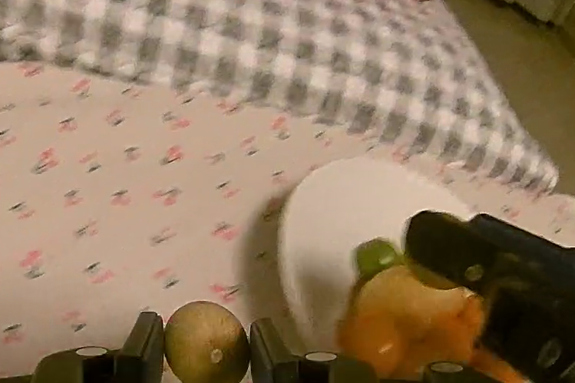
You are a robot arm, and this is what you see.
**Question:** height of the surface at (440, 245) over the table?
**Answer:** ~14.8cm

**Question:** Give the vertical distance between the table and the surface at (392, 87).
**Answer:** ~3.8cm

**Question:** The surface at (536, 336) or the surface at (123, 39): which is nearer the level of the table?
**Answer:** the surface at (123, 39)

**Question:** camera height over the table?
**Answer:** ~26.5cm

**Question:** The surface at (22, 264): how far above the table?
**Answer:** ~0.0cm

